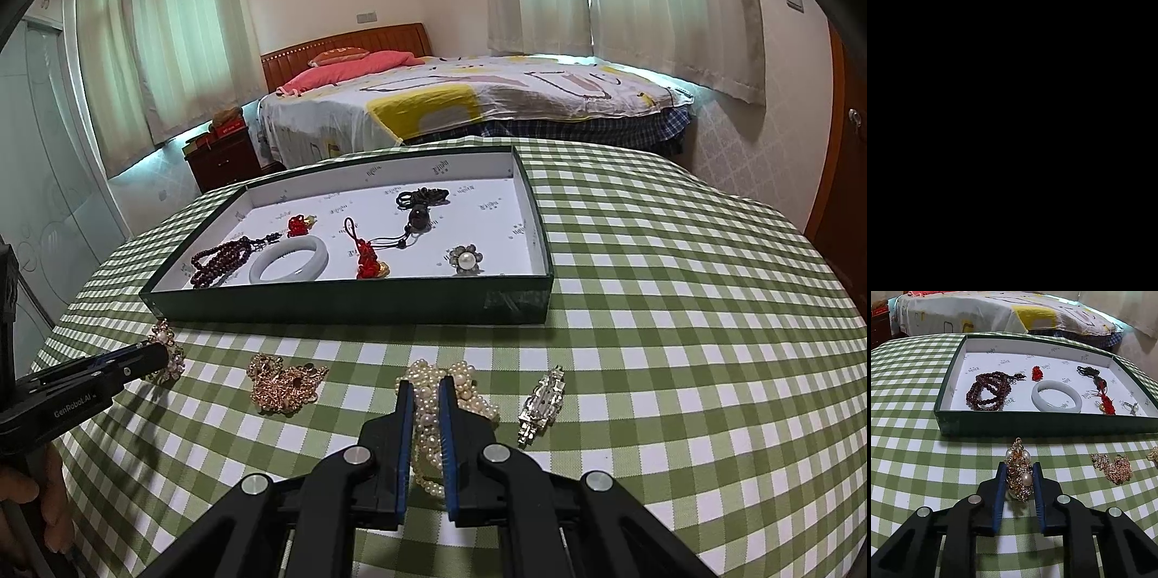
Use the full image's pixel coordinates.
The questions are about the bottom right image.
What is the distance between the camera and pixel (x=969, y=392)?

19.5 cm

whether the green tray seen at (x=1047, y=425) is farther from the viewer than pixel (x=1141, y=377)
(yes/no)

no

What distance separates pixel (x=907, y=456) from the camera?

13.8 cm

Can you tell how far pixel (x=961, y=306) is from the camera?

52.4 cm

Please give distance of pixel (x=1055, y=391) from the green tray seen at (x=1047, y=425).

9.4 cm

